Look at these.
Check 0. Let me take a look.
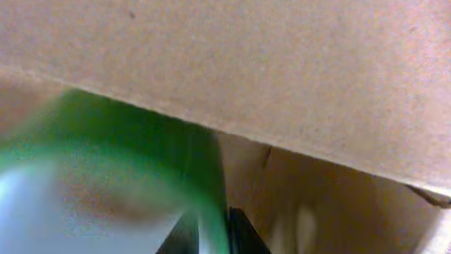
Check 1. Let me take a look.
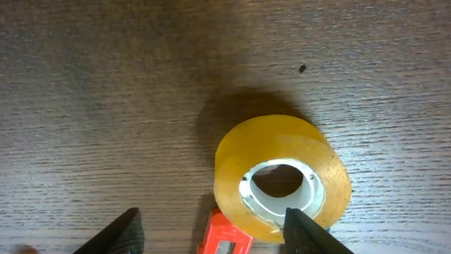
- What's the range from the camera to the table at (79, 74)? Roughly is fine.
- 105 mm
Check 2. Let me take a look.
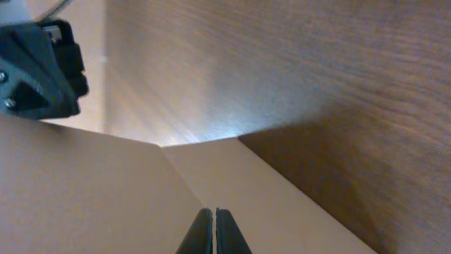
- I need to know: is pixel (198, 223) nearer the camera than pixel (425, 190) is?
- yes
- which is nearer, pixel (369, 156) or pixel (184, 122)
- pixel (369, 156)
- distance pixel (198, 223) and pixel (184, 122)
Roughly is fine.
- 352 mm
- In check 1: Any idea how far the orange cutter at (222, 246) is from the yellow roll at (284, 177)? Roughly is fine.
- 51 mm
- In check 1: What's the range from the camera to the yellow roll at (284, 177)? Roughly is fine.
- 127 mm
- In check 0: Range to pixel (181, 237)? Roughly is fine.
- 70 mm
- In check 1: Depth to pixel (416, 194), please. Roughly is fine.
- 133 mm
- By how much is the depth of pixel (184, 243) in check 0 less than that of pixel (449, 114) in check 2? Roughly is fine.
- 92 mm
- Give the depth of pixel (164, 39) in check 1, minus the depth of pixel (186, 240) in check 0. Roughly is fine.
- 30 mm
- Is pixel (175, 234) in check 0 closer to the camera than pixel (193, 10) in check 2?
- yes
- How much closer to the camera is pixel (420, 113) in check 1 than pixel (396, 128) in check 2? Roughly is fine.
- 69 mm
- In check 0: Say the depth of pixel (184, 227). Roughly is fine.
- 76 mm
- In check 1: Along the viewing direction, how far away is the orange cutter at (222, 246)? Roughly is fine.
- 141 mm
